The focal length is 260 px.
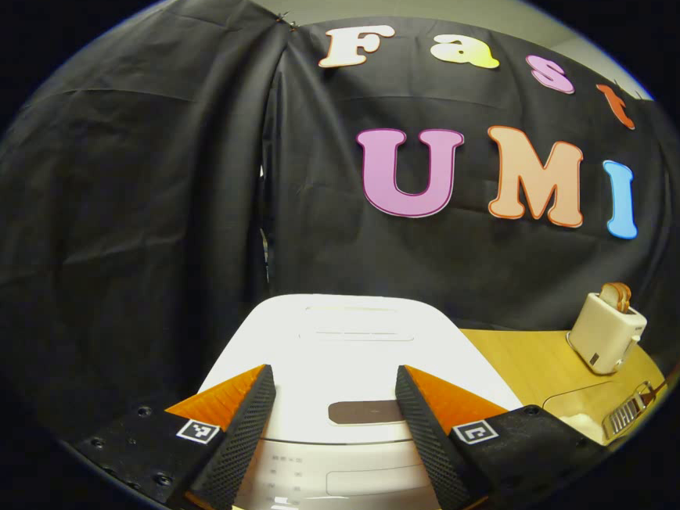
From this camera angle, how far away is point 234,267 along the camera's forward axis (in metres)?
0.65

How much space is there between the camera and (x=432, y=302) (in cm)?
69.8

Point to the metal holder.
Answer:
(627, 413)

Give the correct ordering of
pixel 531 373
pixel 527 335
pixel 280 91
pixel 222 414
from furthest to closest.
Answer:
pixel 280 91 > pixel 527 335 > pixel 531 373 > pixel 222 414

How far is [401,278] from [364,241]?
16.3cm

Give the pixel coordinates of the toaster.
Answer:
[606, 332]

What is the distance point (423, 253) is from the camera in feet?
2.23

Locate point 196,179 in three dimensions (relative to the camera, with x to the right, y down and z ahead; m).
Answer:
(-0.338, -0.207, 0.502)

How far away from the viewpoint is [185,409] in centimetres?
7.4

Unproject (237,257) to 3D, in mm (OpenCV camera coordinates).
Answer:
(-284, 7, 653)

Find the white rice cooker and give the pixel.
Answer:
[354, 352]

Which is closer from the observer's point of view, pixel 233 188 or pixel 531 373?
pixel 531 373

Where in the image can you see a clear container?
(584, 403)

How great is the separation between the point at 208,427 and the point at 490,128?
800 millimetres

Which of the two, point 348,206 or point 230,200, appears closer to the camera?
point 230,200

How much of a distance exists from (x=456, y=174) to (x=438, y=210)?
0.423 feet

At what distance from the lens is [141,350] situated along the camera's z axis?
1.169 feet

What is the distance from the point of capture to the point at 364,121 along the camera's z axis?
0.67 m

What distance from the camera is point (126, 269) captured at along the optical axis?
13.64 inches

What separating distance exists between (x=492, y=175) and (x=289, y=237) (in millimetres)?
612

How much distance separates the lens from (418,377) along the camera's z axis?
0.12 m
